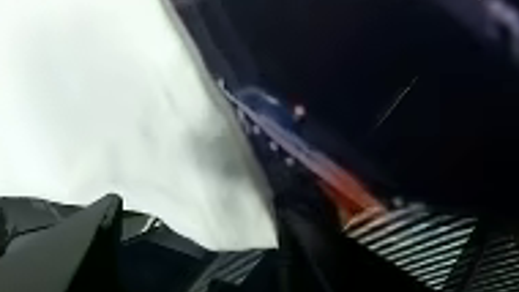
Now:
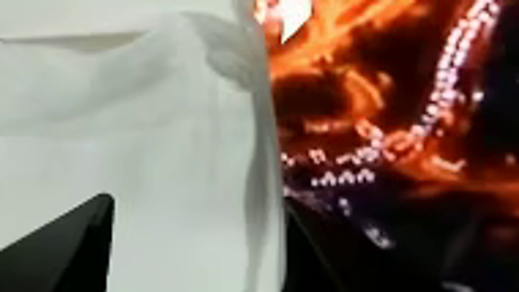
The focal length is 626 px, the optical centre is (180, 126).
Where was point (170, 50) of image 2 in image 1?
out of view
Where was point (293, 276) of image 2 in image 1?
on the gripper
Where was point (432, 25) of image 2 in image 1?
out of view
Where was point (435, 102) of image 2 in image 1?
out of view
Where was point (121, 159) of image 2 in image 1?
out of view
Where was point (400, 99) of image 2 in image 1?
out of view
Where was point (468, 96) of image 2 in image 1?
out of view
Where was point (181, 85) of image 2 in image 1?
out of view
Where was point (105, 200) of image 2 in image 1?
on the gripper
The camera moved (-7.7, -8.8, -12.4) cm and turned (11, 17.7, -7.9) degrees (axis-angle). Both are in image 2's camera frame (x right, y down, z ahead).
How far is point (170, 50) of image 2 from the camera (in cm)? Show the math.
Match in image 1: out of view, so can't triangulate
Estimated depth: about 25.7 cm
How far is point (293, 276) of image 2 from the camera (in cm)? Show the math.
Match in image 1: it moves with the camera, so can't triangulate
Estimated depth: about 15.6 cm
